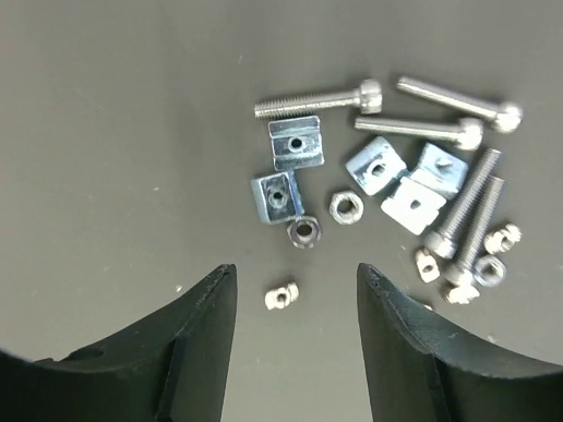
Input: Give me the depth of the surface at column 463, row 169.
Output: 16.9cm.
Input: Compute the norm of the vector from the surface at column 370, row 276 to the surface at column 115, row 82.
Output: 12.0cm.
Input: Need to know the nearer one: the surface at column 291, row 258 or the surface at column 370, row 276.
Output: The surface at column 370, row 276.
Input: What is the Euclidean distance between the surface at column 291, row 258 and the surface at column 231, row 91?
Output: 7.4cm.
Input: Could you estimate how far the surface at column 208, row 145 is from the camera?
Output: 17.2cm.
